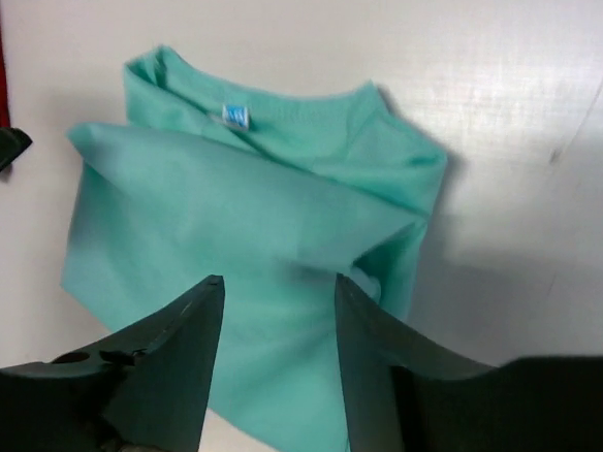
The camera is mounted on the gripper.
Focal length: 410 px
How far from pixel <370, 400> is pixel <277, 190>? (in cm)
Answer: 13.6 cm
How far from pixel <372, 346> is pixel <527, 146>? (in cm)
Answer: 14.0 cm
Under 30 cm from the camera, pixel <408, 54>?
Answer: Yep
